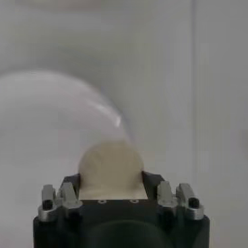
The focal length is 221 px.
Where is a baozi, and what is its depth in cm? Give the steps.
Position in the image: (111, 168)
Edges: (78, 170), (143, 169)
Size in pixels = sqrt((143 - 78)^2 + (170 - 169)^2) = 65 px
True size ≈ 6.8 cm
Depth = focal length * true size / size in pixels = 221 * 6.8 / 65 = 23.1 cm
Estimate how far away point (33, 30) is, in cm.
37.1
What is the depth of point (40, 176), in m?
0.372
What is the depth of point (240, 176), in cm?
45.9
